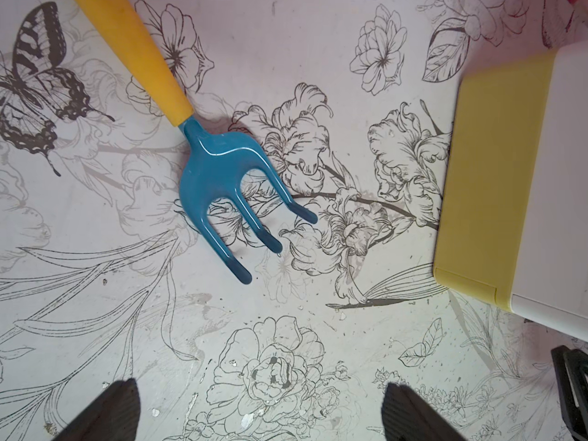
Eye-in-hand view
Q: What's the approach-axis offset to the hand fork from the fingertips, in centimetres? Tell me briefly.
A: The hand fork is 15.2 cm ahead.
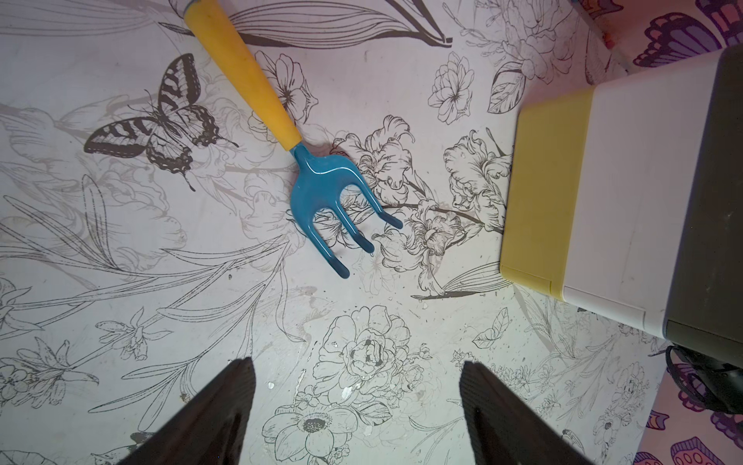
Q: What's the approach-axis offset to the hand fork from the fingertips, in centimetres? Tell me briefly.
A: The hand fork is 16.0 cm ahead.
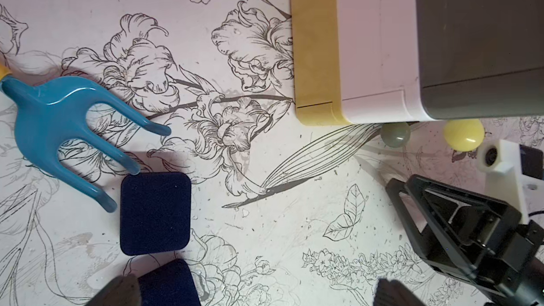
Q: What's the approach-axis offset to the hand fork from the fingertips, in centimetres? Tell me briefly.
A: The hand fork is 14.1 cm ahead.
